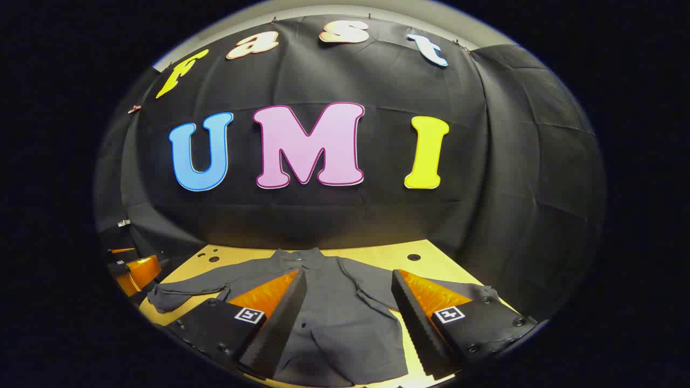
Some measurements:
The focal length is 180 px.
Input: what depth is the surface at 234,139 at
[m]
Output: Measured from the camera, the surface at 234,139 is 0.494 m away.
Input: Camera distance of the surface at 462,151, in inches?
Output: The range from the camera to the surface at 462,151 is 24.9 in.
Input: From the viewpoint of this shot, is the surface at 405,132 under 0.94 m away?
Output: yep
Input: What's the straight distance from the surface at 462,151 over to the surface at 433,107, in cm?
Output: A straight line from the surface at 462,151 to the surface at 433,107 would be 25.6 cm long.
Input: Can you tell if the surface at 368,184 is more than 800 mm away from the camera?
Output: nope
